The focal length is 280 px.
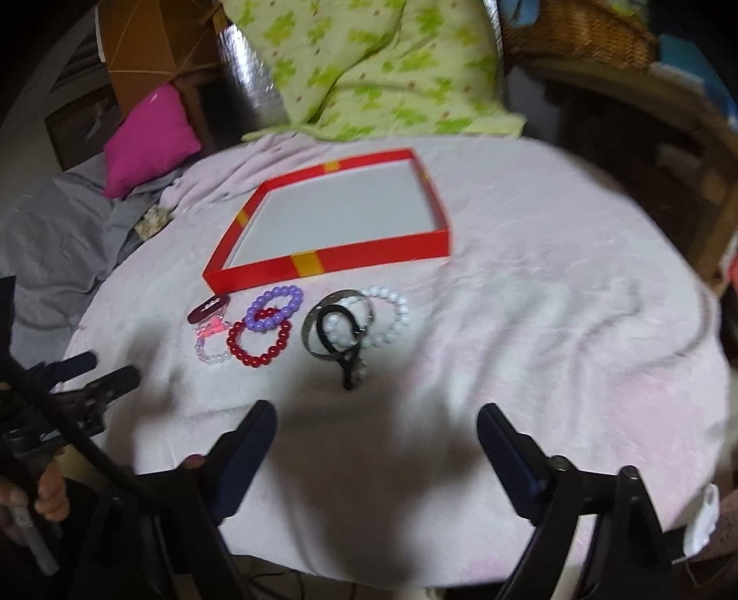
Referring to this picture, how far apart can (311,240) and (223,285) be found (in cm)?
12.0

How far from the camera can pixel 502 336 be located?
7.87 inches

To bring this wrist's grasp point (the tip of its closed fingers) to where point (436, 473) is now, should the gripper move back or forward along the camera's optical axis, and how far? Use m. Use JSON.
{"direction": "forward", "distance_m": 0.027}

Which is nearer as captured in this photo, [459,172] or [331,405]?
[331,405]

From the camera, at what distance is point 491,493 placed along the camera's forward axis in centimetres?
14.2

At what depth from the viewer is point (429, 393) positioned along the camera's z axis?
0.609 feet

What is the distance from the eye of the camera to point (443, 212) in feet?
0.90

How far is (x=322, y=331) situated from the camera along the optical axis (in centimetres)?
23.4

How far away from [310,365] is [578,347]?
0.21 meters

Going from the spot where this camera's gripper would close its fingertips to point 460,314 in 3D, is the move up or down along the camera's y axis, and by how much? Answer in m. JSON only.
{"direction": "up", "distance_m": 0.045}

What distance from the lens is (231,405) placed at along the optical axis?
21.3cm

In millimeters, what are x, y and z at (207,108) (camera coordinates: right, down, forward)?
(-636, -827, 701)

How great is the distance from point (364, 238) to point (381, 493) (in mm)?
257

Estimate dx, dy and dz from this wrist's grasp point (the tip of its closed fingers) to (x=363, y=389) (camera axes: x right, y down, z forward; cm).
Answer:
(-0.9, 0.9, 6.8)

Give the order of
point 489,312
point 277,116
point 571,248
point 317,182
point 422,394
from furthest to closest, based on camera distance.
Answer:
point 277,116 > point 317,182 > point 571,248 > point 489,312 > point 422,394

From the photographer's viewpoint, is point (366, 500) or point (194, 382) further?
point (194, 382)

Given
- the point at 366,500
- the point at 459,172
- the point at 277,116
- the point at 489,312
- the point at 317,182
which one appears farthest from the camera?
the point at 277,116

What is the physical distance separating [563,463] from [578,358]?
14.7 centimetres

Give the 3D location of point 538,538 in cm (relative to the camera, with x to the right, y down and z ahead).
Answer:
(3.7, 4.8, 4.2)

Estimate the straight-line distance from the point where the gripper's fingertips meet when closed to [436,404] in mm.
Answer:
67

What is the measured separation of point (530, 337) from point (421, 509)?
0.478ft

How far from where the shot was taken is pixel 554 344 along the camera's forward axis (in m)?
0.19

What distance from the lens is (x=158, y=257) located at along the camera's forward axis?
1.628ft

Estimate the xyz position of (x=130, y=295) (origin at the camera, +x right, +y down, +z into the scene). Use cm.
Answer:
(-50.1, -6.2, 42.1)

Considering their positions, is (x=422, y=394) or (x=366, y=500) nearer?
(x=366, y=500)

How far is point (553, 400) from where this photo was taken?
0.534 feet

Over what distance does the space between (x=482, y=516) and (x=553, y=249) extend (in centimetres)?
26.7
